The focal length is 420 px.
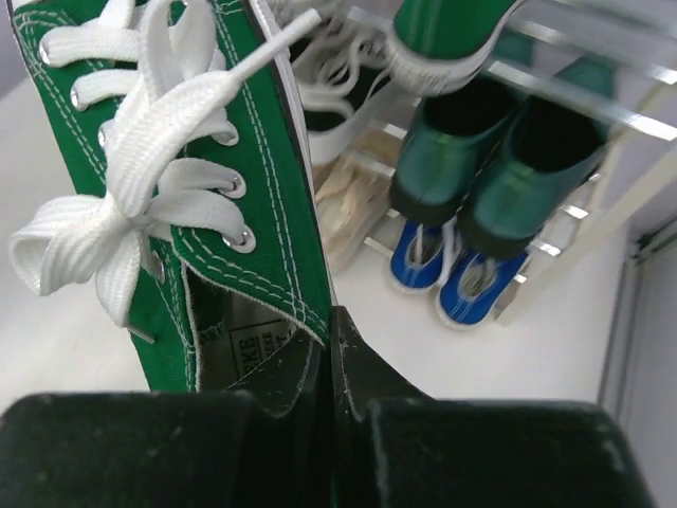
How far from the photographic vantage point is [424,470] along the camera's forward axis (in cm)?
3.1

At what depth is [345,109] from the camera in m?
0.415

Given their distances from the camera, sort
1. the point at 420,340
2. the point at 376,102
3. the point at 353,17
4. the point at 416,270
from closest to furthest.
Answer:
the point at 353,17, the point at 376,102, the point at 416,270, the point at 420,340

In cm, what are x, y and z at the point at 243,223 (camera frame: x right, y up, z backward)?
(-2.7, 1.0, -11.8)

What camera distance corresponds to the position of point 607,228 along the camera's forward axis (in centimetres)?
34.4

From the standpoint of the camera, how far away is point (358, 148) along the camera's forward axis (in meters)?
0.478

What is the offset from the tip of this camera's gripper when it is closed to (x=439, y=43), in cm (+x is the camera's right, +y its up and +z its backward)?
(6.4, 14.7, -9.5)

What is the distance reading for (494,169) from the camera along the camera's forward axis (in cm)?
34.3

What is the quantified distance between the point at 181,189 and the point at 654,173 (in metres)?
0.314

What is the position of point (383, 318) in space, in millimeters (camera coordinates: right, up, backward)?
(62, -84, -574)

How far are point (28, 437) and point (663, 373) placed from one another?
0.650 m

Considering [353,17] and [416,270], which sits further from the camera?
[416,270]

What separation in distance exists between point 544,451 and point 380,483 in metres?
0.013

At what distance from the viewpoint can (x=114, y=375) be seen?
535 millimetres

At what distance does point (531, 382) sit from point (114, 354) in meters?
0.551

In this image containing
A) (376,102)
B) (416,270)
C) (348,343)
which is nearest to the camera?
(348,343)

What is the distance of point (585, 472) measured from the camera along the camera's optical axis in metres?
0.030

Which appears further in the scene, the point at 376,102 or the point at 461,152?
the point at 376,102

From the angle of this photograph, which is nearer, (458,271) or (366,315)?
(458,271)

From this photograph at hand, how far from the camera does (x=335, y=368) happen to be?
8.9cm

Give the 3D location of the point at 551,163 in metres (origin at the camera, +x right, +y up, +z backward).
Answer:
(0.176, 0.077, -0.339)

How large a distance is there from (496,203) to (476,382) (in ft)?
0.918

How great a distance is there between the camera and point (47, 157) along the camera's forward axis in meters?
0.700

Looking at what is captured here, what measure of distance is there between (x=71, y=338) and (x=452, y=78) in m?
0.571

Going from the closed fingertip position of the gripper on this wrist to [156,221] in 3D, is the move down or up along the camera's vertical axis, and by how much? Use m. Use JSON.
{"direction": "up", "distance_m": 0.030}

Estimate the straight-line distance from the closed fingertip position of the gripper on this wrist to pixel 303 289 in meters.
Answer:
0.031

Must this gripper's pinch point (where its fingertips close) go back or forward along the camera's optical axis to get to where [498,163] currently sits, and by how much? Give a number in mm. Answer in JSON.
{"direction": "forward", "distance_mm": 189}
